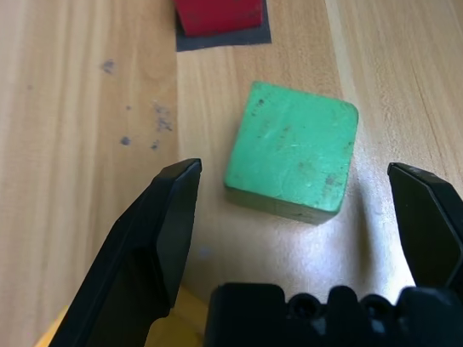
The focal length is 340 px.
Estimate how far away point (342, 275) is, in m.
0.14
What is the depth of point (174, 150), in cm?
15.5
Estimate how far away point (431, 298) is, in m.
0.06
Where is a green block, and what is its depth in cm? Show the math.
Position in the image: (288, 167)
Edge pixels: (236, 139), (348, 167)
Size in pixels = sqrt((348 - 236)^2 + (167 - 139)^2) = 115 px
True size ≈ 3.9 cm
Distance = focal length * true size / size in pixels = 340 * 3.9 / 115 = 11.5 cm
